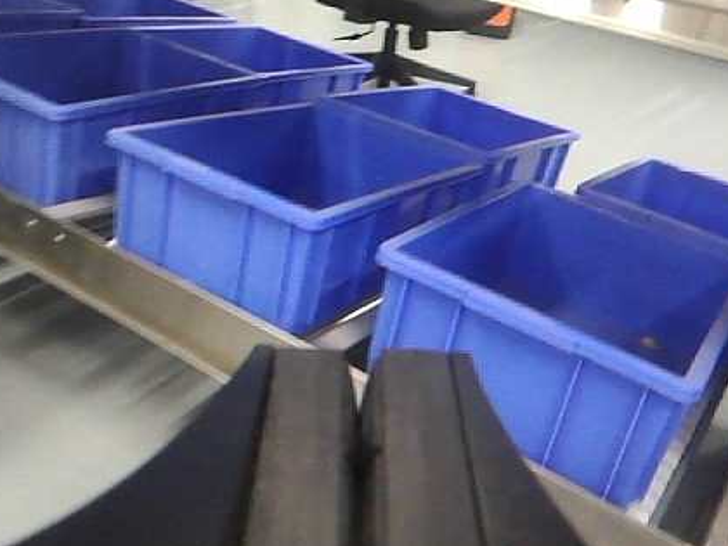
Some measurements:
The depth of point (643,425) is 86.8 centimetres.
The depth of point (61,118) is 122.1 centimetres.
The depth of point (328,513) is 9.0 centimetres.
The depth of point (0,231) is 133.6 centimetres.
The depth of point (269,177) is 147.2 centimetres.
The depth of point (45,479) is 136.7 centimetres.
